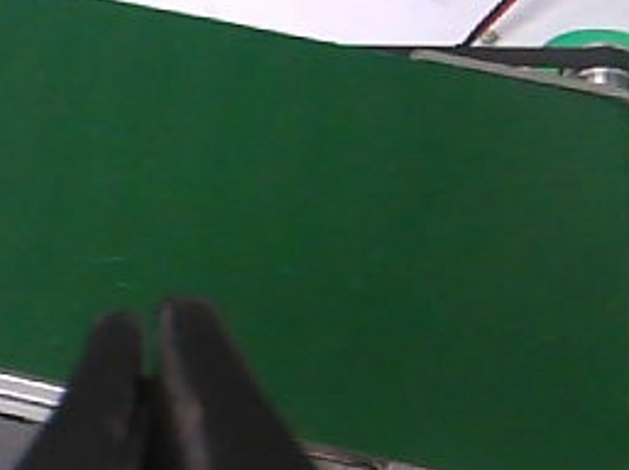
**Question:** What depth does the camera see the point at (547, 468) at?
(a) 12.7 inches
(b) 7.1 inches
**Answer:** (a)

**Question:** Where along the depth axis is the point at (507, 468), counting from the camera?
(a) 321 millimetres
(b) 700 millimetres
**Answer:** (a)

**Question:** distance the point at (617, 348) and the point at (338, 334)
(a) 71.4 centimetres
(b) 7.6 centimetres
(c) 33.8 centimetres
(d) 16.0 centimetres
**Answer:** (b)

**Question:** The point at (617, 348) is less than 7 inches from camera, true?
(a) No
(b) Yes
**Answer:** (a)

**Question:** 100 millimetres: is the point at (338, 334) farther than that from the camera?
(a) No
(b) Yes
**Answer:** (b)

